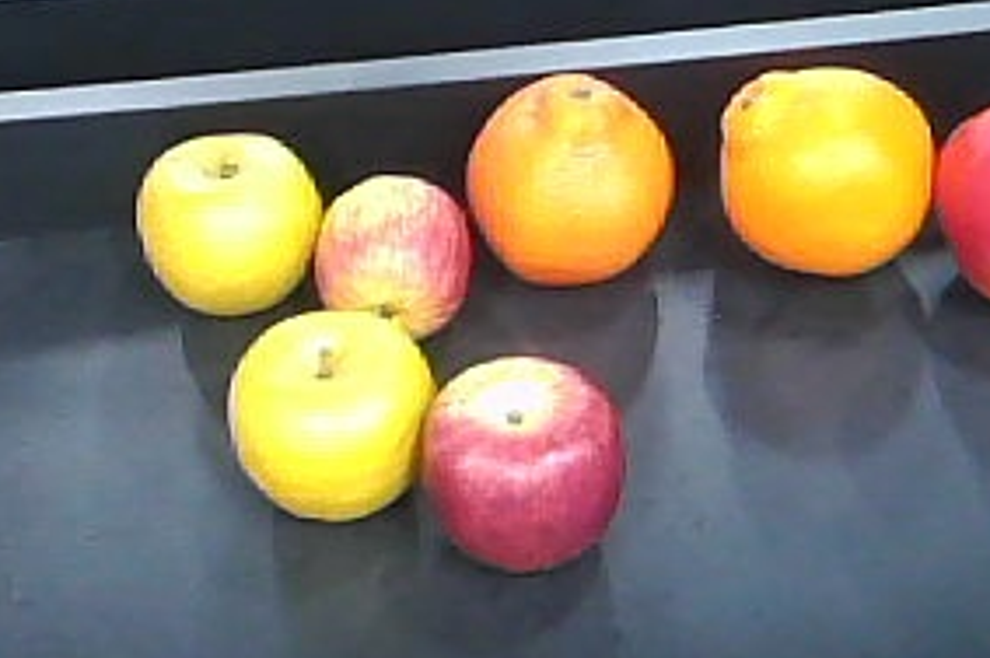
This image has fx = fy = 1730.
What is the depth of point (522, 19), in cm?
89.0
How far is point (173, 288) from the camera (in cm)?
75.2
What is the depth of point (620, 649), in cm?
63.3
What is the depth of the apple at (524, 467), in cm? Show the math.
Real size: about 7.9 cm
Edge pixels: (524, 358), (524, 572)
Apparent size = 572 - 358 = 214 px
Depth = focal length * real size / apparent size = 1730 * 7.9 / 214 = 63.9 cm
